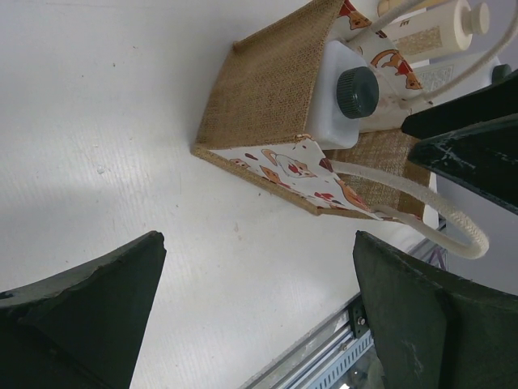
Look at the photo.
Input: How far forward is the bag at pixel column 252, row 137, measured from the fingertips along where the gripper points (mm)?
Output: 136
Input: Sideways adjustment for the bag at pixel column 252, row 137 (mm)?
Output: 7 to the left
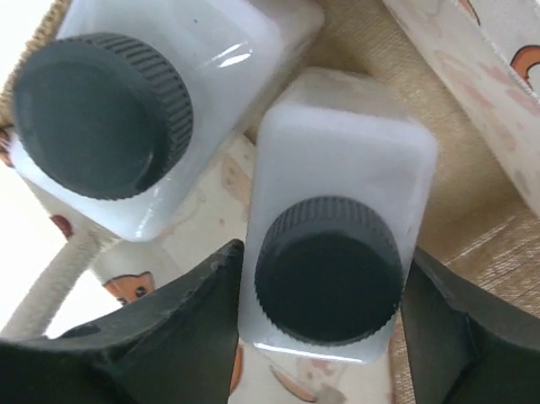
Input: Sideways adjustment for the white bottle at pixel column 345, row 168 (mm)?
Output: 6 to the right
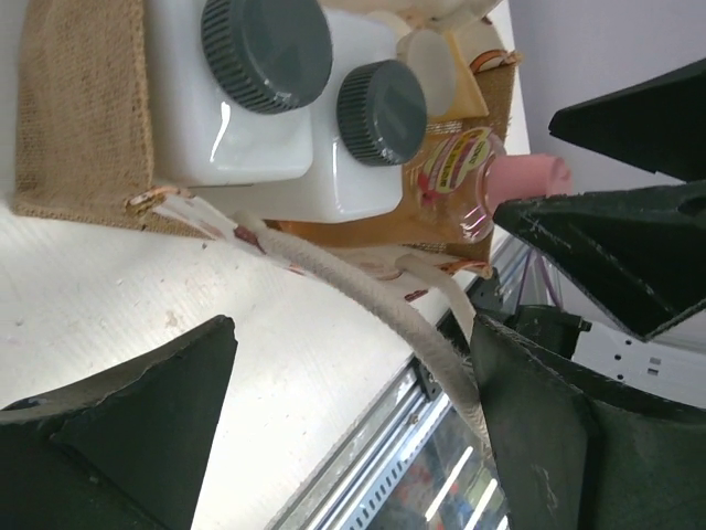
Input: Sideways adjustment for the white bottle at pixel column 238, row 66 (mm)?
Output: 29 to the left
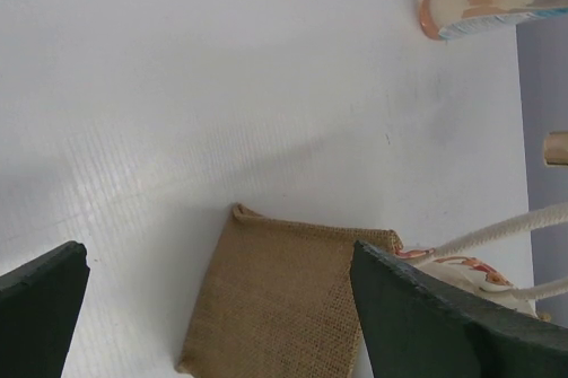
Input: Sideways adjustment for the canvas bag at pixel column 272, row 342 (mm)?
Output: 33 to the right
